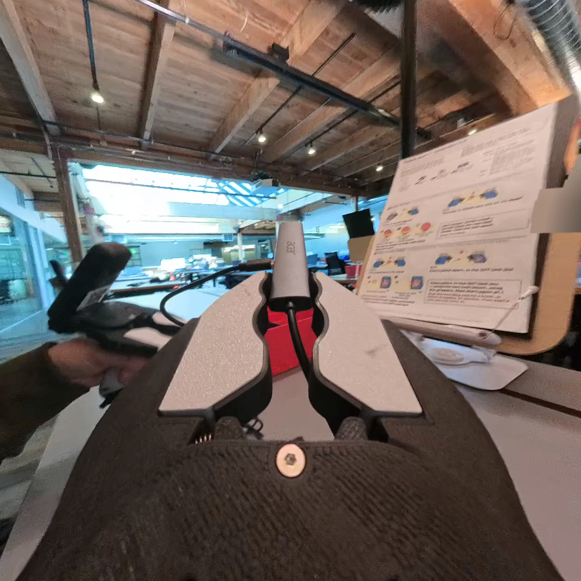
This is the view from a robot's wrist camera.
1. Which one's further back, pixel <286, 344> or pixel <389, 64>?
pixel <389, 64>
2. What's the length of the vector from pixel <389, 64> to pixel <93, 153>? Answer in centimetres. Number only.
493.7
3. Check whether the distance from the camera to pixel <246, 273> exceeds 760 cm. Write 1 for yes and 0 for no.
0
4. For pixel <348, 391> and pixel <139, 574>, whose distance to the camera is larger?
pixel <348, 391>
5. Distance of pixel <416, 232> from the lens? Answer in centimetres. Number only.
51.2
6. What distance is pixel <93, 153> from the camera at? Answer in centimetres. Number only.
433.4
